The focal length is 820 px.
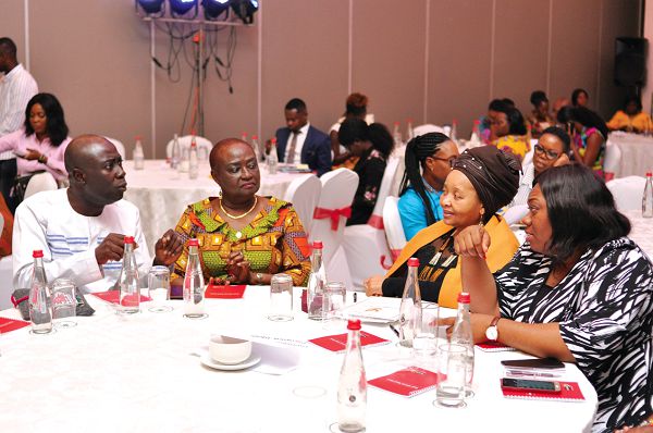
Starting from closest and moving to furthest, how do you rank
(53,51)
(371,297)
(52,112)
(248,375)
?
(248,375) < (371,297) < (52,112) < (53,51)

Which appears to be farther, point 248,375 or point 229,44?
point 229,44

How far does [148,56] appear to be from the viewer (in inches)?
350

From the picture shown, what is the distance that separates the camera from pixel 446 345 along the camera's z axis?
1.96m

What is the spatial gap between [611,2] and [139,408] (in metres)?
14.7

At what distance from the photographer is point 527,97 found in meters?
13.5

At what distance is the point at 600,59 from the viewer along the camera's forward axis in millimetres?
14766

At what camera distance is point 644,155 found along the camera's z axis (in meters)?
10.4

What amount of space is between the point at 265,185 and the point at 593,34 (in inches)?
418

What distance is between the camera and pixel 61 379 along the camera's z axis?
2064 millimetres

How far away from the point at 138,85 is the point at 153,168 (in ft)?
7.20

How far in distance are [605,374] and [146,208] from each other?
151 inches

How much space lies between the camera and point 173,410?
1.85 metres

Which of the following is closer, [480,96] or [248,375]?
[248,375]

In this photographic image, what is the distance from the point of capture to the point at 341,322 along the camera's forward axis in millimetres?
2580

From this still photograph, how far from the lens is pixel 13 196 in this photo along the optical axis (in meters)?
7.14

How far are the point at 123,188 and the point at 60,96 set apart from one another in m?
5.40

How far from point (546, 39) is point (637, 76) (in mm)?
1799

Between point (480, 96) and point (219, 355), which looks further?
point (480, 96)

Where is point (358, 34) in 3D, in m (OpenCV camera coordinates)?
(0.42, -2.40, 10.81)

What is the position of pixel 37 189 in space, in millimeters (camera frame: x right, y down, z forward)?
(-1827, -169, 5188)

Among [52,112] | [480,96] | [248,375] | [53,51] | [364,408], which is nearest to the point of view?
[364,408]

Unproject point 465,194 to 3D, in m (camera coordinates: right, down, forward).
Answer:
(0.53, -0.09, 3.13)
